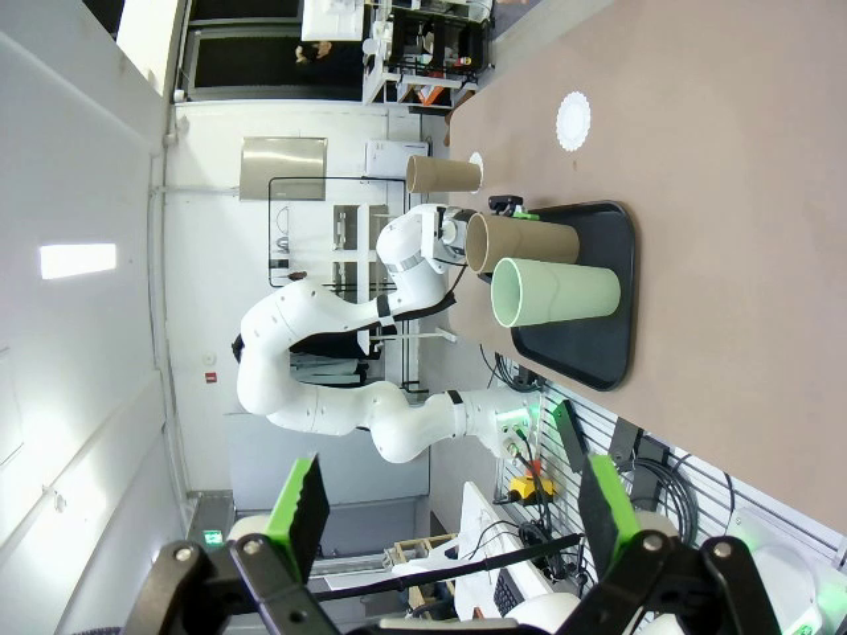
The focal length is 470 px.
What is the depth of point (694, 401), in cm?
47.6
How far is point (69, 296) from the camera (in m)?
2.346
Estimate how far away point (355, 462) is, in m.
4.321
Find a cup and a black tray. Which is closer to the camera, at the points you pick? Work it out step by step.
Cup: at (534, 291), depth ≈ 55.0 cm
Black tray: at (584, 349), depth ≈ 69.2 cm
Depths: 55.0 < 69.2
Answer: cup
